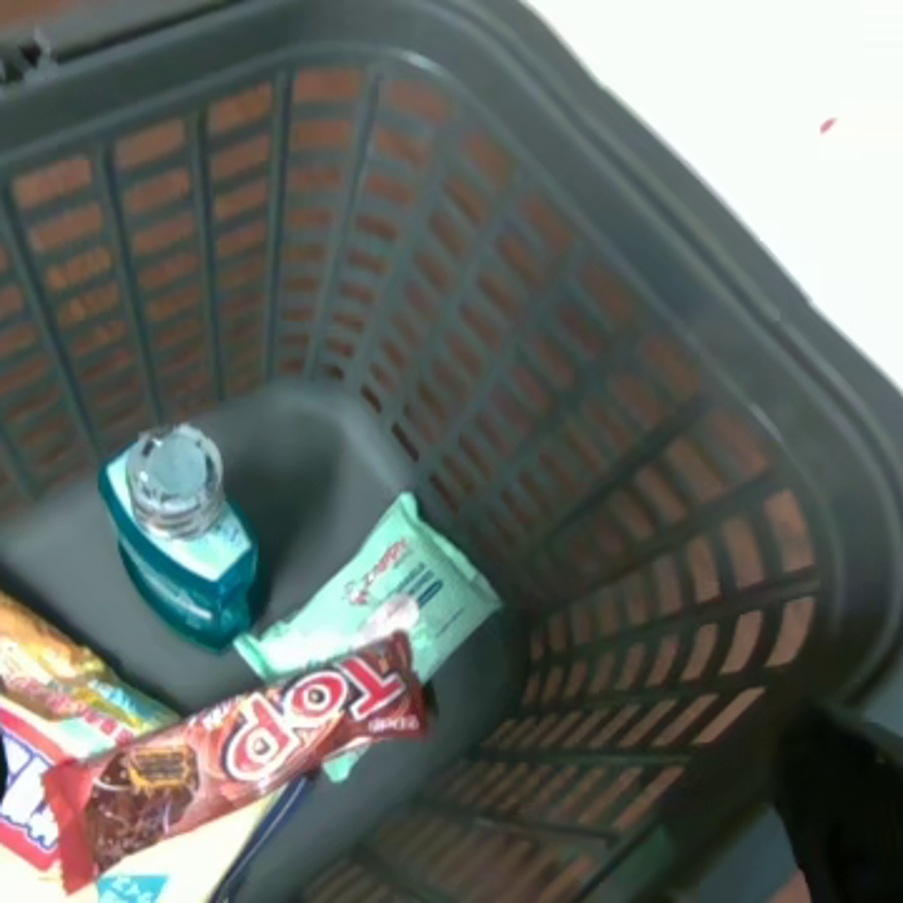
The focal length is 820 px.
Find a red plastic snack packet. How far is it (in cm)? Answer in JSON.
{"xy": [146, 791], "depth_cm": 33.9}
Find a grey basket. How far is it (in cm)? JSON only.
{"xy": [274, 196], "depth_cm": 34.8}
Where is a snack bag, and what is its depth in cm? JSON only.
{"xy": [410, 588], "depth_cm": 42.2}
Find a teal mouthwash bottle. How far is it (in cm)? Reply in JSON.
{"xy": [186, 548], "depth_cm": 30.0}
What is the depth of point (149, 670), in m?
0.407
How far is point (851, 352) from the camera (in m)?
0.243
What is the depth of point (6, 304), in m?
0.298
